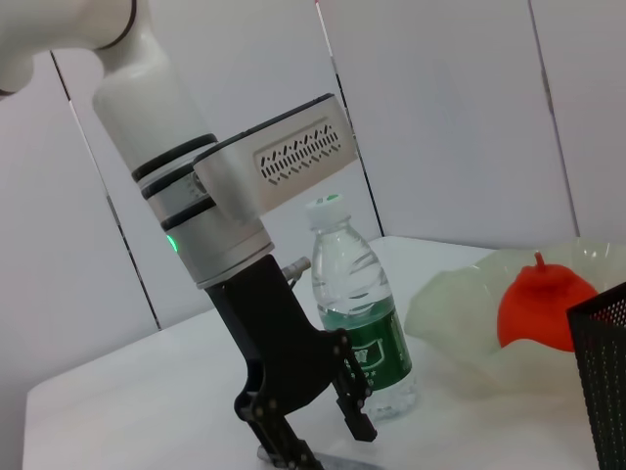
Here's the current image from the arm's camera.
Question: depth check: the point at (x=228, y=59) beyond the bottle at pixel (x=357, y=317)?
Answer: Yes

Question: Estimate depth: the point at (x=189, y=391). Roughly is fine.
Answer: 64 centimetres

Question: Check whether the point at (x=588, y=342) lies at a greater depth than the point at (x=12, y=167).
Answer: No

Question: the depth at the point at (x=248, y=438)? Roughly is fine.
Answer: 50 centimetres

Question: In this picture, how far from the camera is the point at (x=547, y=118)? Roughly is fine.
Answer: 65 centimetres

